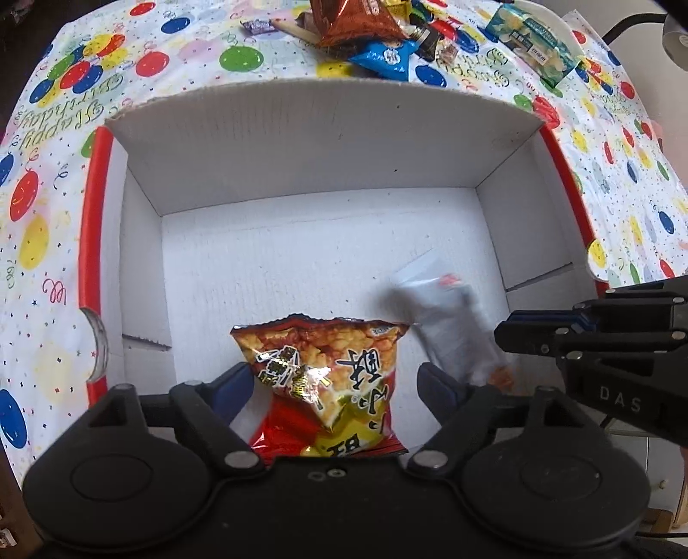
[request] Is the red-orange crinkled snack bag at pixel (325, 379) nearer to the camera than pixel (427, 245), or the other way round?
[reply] the red-orange crinkled snack bag at pixel (325, 379)
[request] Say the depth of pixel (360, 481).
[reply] 5.5 cm
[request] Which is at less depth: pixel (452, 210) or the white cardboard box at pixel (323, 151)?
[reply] the white cardboard box at pixel (323, 151)
